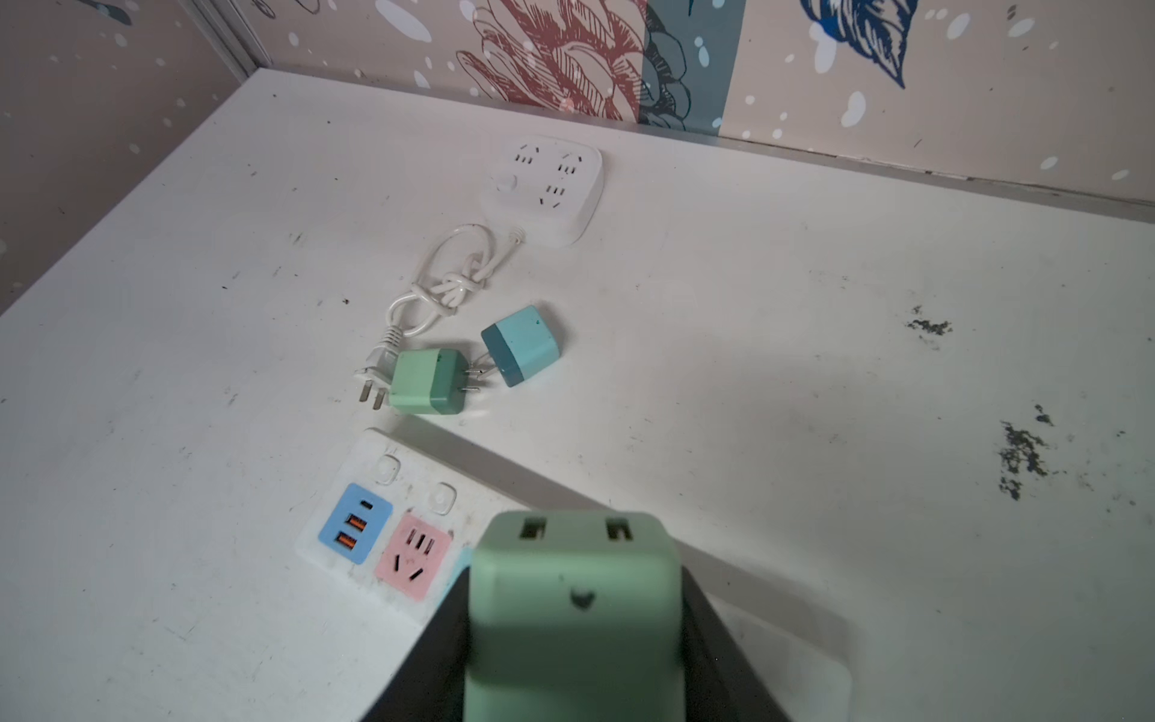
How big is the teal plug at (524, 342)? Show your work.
True size ≈ 4.5 cm
Edge pixels: (493, 361), (549, 329)
Apparent size = √((549 − 493)² + (361 − 329)²) = 64 px
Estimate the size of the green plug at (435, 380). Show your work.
True size ≈ 5.1 cm
Edge pixels: (392, 379), (466, 382)
Apparent size = √((466 − 392)² + (382 − 379)²) = 74 px
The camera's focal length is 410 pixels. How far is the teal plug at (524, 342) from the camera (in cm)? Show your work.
Depth = focal length × true size / apparent size = 410 × 4.5 / 64 = 28.8 cm
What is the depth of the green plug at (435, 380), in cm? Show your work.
Depth = focal length × true size / apparent size = 410 × 5.1 / 74 = 28.3 cm
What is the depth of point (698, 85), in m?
0.403
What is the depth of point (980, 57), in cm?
31.4
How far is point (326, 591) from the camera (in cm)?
25.6
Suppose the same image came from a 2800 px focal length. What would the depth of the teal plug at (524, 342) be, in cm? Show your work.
Depth = focal length × true size / apparent size = 2800 × 4.5 / 64 = 196.9 cm
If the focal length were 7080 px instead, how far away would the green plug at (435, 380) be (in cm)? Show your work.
Depth = focal length × true size / apparent size = 7080 × 5.1 / 74 = 487.9 cm
